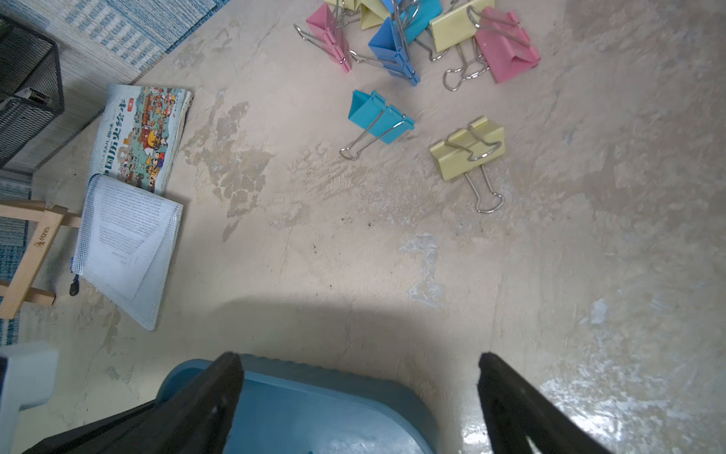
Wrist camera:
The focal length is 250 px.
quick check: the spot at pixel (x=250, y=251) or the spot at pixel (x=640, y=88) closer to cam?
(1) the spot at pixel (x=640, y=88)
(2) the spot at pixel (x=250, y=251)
(1) the spot at pixel (x=640, y=88)
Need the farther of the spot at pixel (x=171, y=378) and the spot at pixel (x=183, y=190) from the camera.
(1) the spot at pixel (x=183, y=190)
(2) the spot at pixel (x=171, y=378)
(1) the spot at pixel (x=183, y=190)
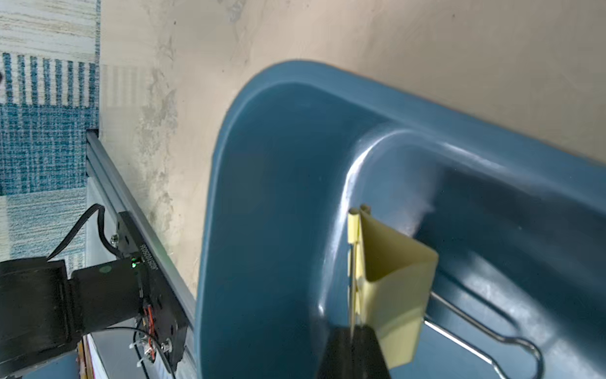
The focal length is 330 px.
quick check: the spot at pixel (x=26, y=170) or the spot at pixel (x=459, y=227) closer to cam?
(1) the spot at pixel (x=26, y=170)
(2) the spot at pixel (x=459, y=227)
(2) the spot at pixel (x=459, y=227)
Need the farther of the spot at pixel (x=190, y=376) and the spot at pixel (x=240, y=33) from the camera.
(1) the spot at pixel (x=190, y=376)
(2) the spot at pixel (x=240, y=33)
(1) the spot at pixel (x=190, y=376)
